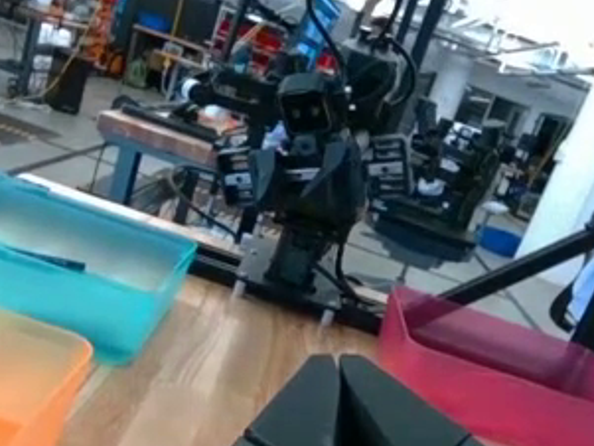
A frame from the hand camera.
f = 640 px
Between the spot at <44, 375> and the spot at <192, 297>, the lens is nearest to the spot at <44, 375>.
The camera sees the spot at <409, 441> at a depth of 73 mm.
Subtracting the depth of the spot at <259, 243> from that of the spot at <573, 72> gives 3693 mm.
The range from the camera to the spot at <555, 70> is 4531 mm.
The distance from the camera to the spot at <431, 381> is 566 mm.
